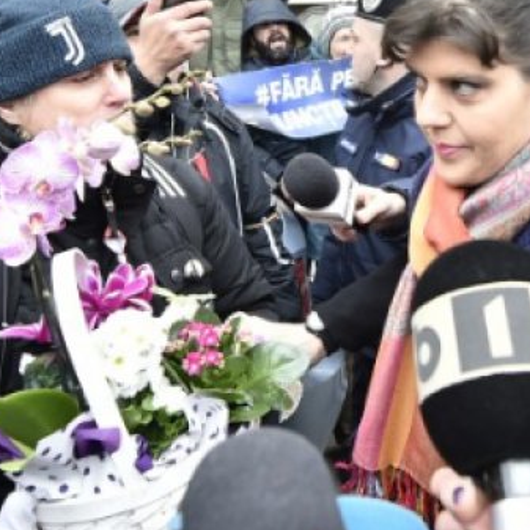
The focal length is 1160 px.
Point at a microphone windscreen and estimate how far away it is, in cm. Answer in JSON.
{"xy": [494, 357], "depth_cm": 72.2}
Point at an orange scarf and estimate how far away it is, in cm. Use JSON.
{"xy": [431, 241], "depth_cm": 133.5}
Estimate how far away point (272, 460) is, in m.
0.68
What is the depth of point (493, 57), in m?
1.26
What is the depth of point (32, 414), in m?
0.97
